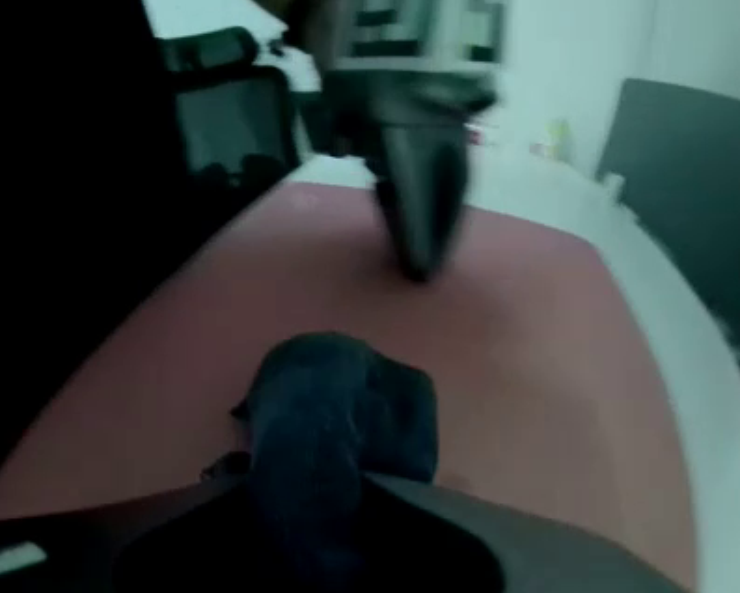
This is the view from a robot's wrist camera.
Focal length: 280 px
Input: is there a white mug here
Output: no
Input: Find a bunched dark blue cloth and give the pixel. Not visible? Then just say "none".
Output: 332,422
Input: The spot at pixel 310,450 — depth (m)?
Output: 0.083 meters
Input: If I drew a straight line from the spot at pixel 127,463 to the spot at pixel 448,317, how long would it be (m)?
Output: 0.205 meters
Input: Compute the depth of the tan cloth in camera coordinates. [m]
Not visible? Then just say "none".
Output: none
